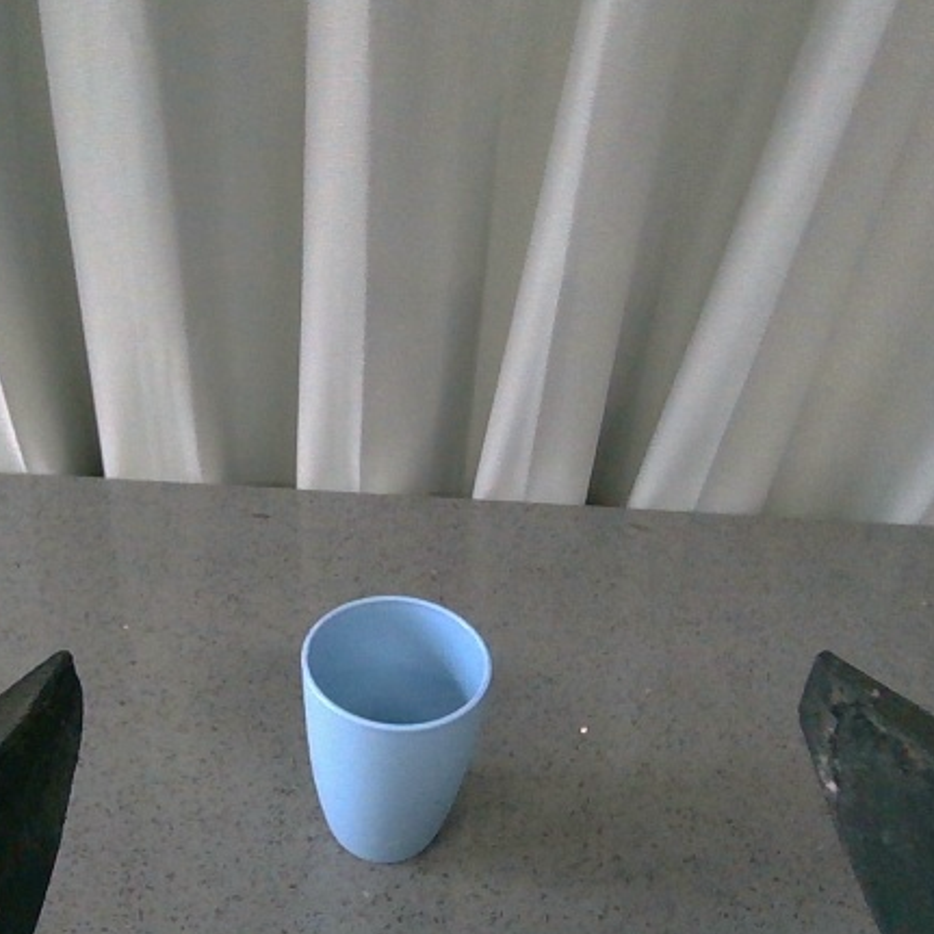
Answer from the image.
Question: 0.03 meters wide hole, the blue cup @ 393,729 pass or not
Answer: nope

